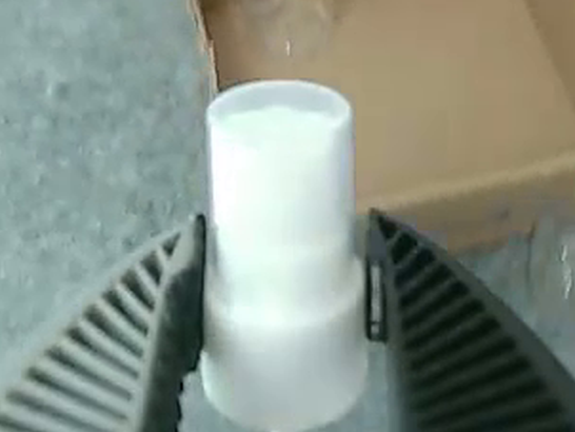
Say which is more distant from the camera: point (x=564, y=278) or point (x=128, y=377). Point (x=564, y=278)
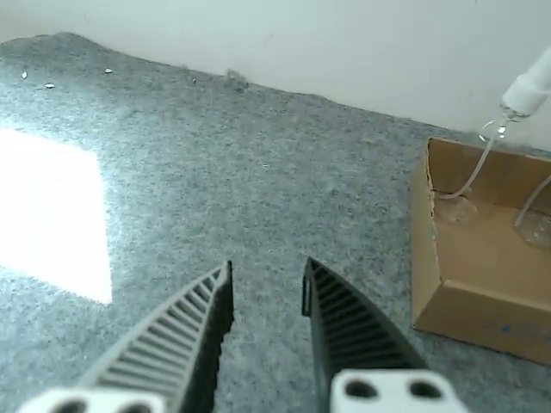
Say which is more distant from the camera: point (x=62, y=233) or point (x=108, y=77). Point (x=108, y=77)
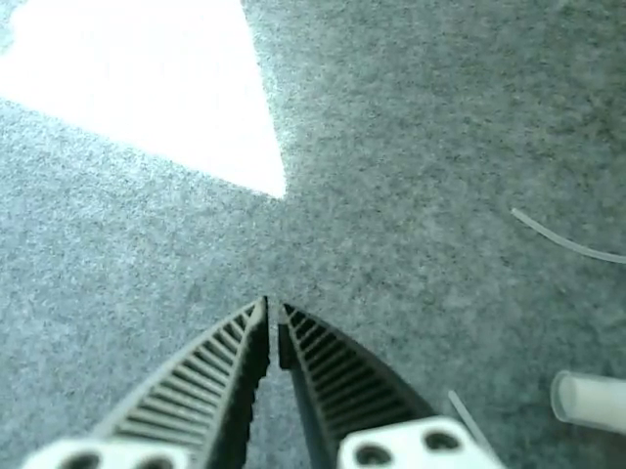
Say which is more distant from the camera: point (x=8, y=387) or point (x=220, y=97). Point (x=220, y=97)
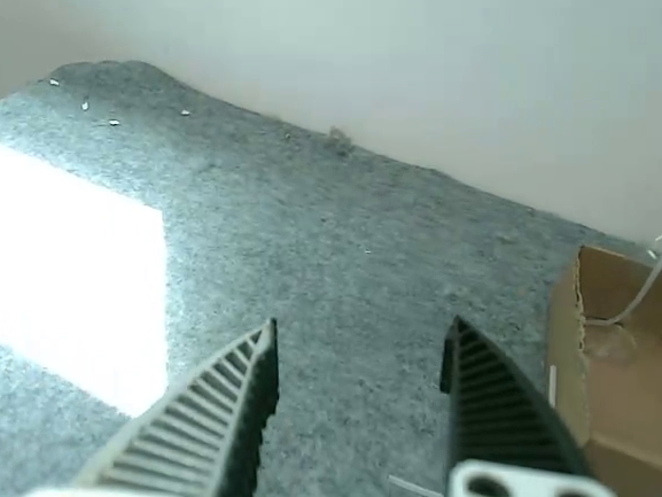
Say which is more distant from the camera: point (x=202, y=429) or point (x=528, y=287). Point (x=528, y=287)
